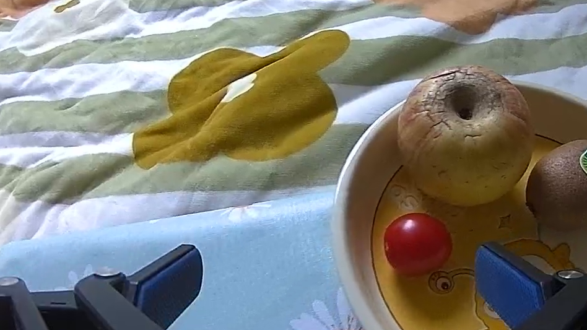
Would a photo of the red tomato @ [418, 243] taken from the same distance as one of the wrinkled apple show it smaller?
a. no
b. yes
-> b
In a largest-first ranking, would it be wrong to place the red tomato @ [418, 243] behind the wrinkled apple?
a. no
b. yes
-> a
If pixels are streamed from the bottom row upward, does the red tomato @ [418, 243] arrive after the wrinkled apple?
a. no
b. yes
-> a
Which direction, right or left from the camera's perspective, does the wrinkled apple travel if someone pushes it directly away from the kiwi?
a. left
b. right
-> a
If you subtract the horizontal image position of the red tomato @ [418, 243] from that of the kiwi, measured from the left edge, is the result positive?
a. no
b. yes
-> b
A vertical line starts at the photo's centre and slides sideways. To cross the wrinkled apple before reaching a side edge, which way should it slide, left or right?
a. left
b. right
-> b
